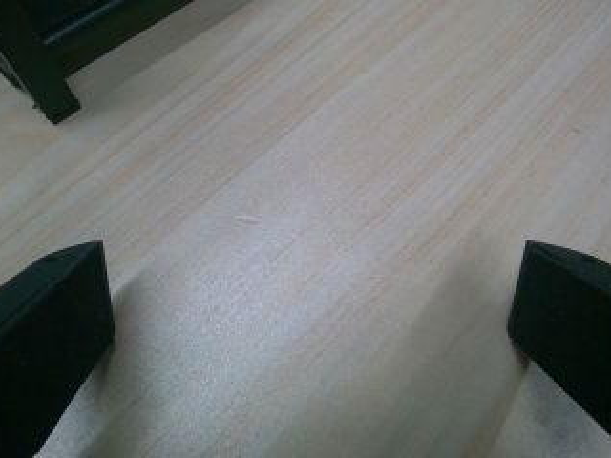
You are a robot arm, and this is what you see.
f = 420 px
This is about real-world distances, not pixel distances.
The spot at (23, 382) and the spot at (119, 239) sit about 9.1 cm from each other.
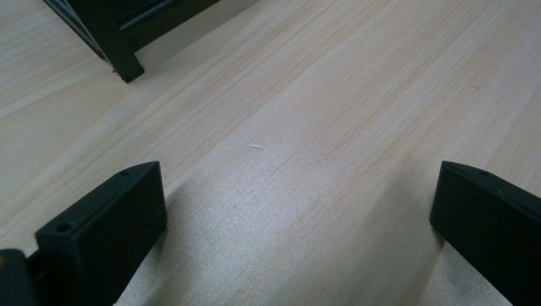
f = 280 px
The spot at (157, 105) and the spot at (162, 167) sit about 4.4 cm from each other.
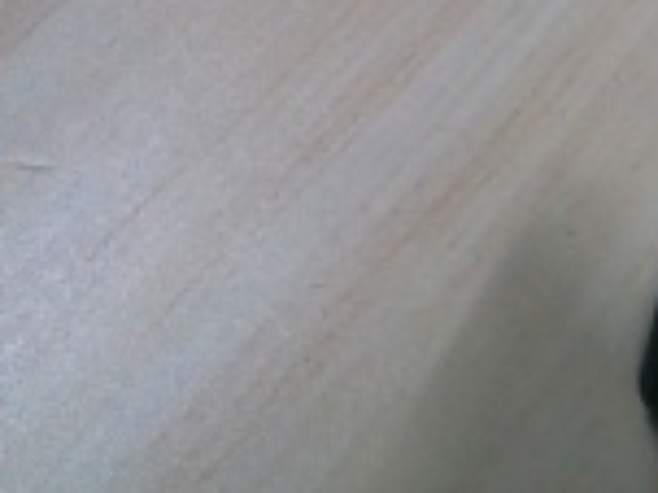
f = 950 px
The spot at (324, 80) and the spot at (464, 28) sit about 2.9 cm from each other.
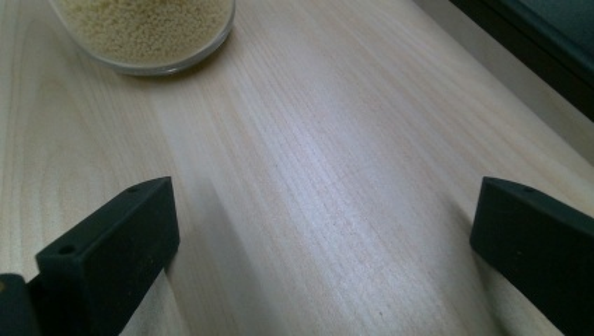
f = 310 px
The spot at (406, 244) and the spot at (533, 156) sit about 7.7 cm from each other.
